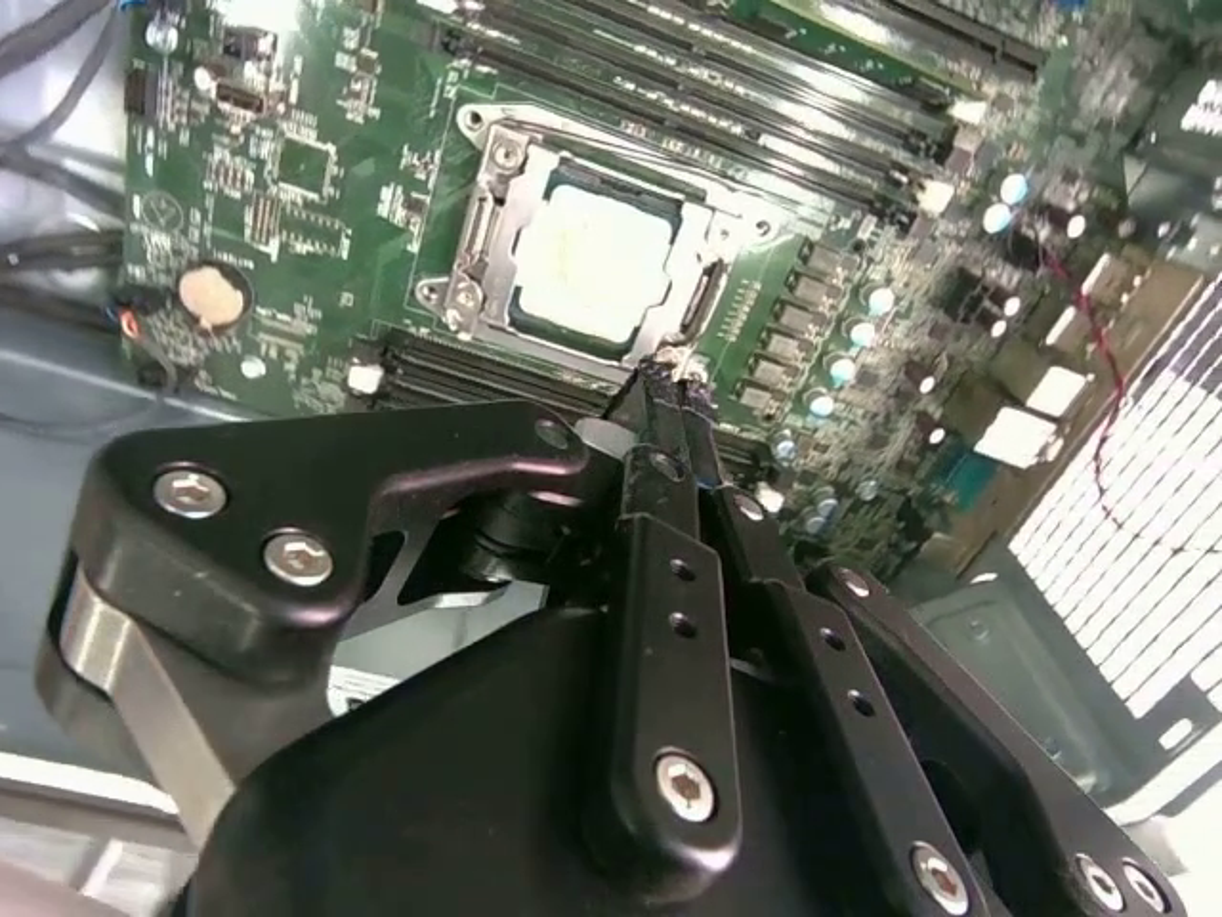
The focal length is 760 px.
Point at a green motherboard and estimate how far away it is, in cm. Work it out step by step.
Location: (401, 201)
Endpoints: (125, 287), (1062, 287)
Apparent span = 1062 - 125 = 937 px
Physical span ≈ 30.3 cm
Distance from the camera = focal length × physical span / apparent span = 760 × 30.3 / 937 = 24.6 cm
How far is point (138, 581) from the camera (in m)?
0.07
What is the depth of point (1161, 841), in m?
0.18
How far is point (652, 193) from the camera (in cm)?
22.9
